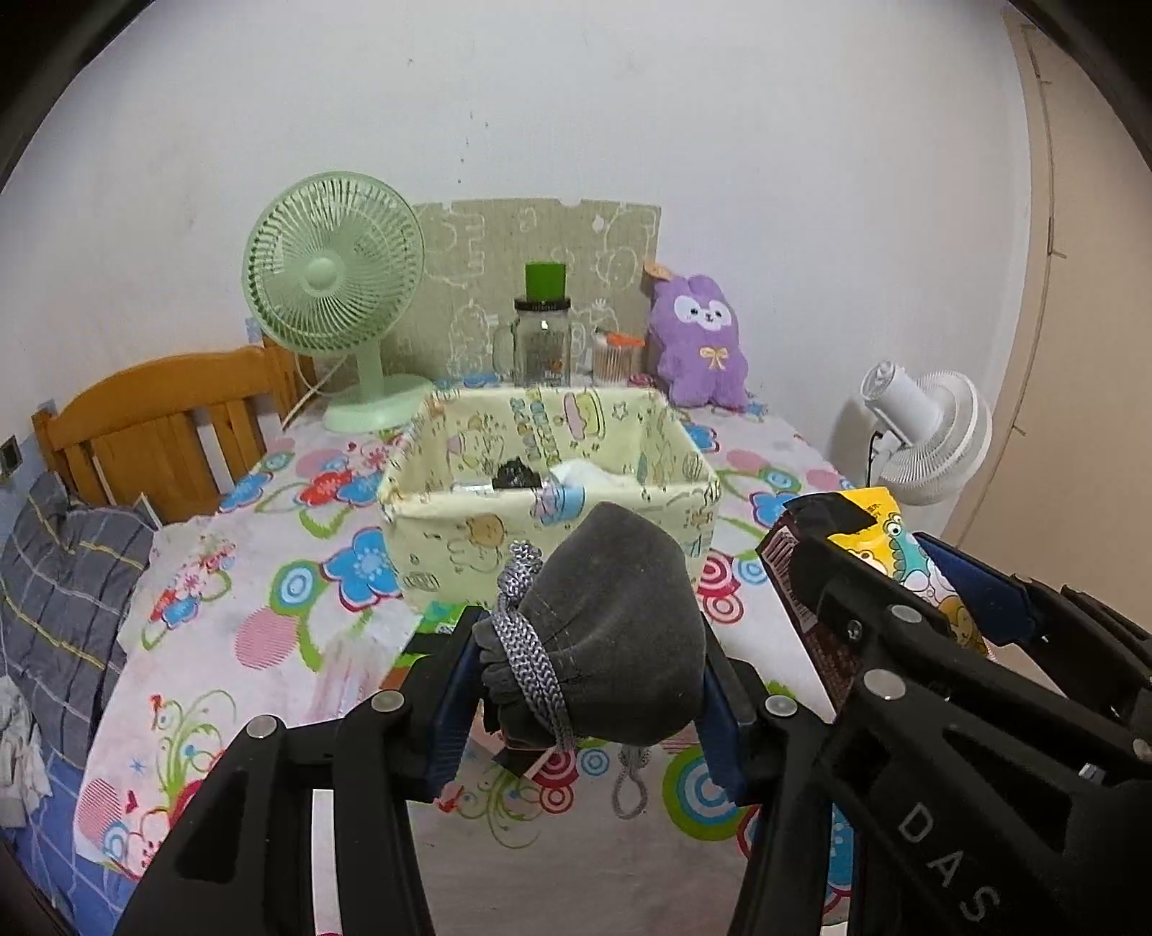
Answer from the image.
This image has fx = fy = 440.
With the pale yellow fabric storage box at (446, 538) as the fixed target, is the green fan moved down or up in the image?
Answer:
Down
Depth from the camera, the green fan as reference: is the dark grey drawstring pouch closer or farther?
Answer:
Closer
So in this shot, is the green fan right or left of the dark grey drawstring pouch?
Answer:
Left
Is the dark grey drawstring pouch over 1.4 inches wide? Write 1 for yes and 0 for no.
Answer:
1
